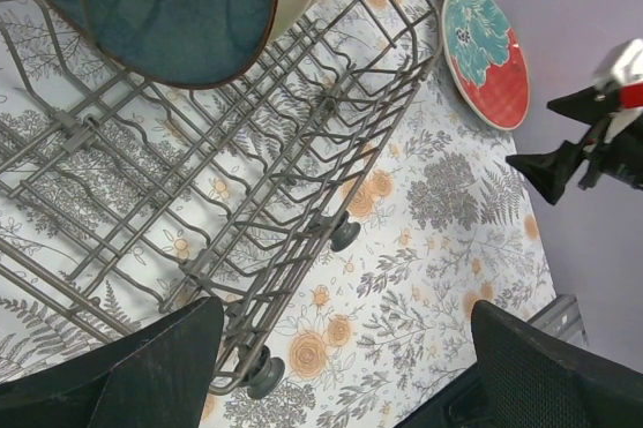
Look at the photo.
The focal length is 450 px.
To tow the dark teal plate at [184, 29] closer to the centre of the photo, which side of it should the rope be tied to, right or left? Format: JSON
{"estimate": "right"}
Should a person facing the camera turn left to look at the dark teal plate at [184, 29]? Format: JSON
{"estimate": "no"}
